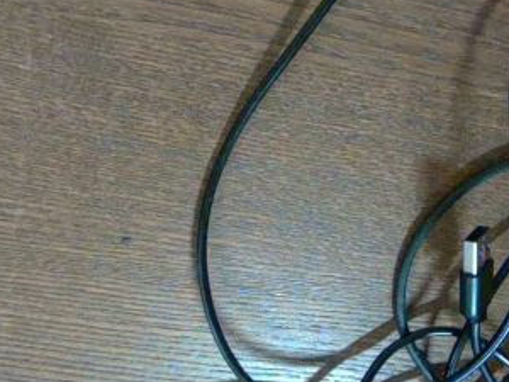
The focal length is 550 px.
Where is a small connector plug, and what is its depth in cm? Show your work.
Position in the image: (474, 282)
Edge pixels: (476, 228), (476, 321)
Apparent size = 321 - 228 = 93 px
Physical size ≈ 3.4 cm
Depth = focal length * physical size / apparent size = 550 * 3.4 / 93 = 20.1 cm
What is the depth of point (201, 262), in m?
0.19
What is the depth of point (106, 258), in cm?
19.0
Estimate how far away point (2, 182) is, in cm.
17.8
